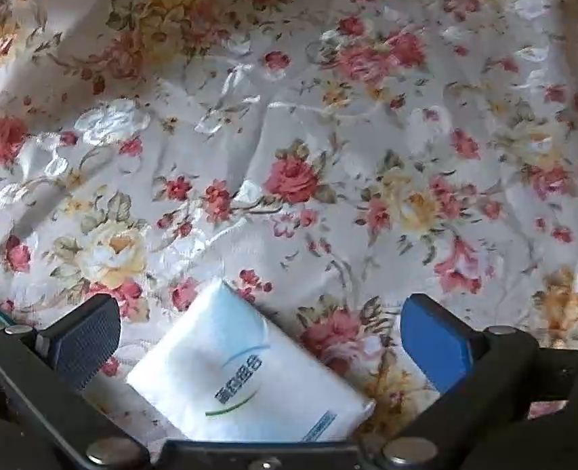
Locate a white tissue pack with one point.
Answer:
[246, 380]

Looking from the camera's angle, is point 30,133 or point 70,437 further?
point 30,133

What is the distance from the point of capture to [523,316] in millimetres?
203

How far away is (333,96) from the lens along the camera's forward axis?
0.779 feet

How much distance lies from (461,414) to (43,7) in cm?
22.9

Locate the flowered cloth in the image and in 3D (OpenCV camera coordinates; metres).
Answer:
(328, 13), at (0.023, -0.122, 0.262)

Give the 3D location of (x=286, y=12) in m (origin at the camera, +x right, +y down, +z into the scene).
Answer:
(-0.001, -0.121, 0.257)

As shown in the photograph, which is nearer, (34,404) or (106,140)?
(34,404)

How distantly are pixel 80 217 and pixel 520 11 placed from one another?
28.0 cm

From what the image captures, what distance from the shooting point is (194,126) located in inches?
8.89

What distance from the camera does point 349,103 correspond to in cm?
23.7

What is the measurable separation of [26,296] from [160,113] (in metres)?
0.10

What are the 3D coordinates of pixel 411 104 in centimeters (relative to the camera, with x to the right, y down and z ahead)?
(6.1, -6.4, 24.0)

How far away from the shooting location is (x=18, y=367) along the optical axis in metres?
0.08

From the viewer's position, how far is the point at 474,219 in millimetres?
219

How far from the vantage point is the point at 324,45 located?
25.1 cm

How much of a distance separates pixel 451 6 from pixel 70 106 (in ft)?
0.74

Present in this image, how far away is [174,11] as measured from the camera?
23.3 cm

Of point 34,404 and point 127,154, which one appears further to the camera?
point 127,154
